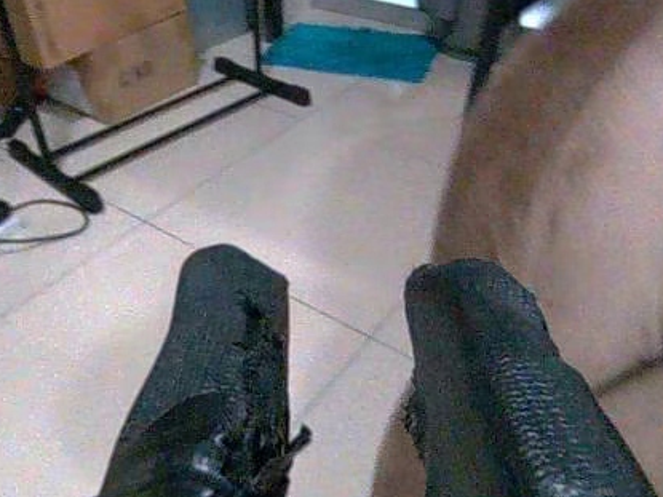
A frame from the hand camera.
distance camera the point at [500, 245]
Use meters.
0.457 meters.
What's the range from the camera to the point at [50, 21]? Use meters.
1.340 meters.
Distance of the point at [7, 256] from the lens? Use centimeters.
121.8 centimeters.
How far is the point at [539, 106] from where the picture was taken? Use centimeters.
45.1 centimeters.
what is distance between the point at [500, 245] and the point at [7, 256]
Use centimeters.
106.2 centimeters.
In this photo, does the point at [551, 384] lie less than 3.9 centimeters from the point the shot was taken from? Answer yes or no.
No.
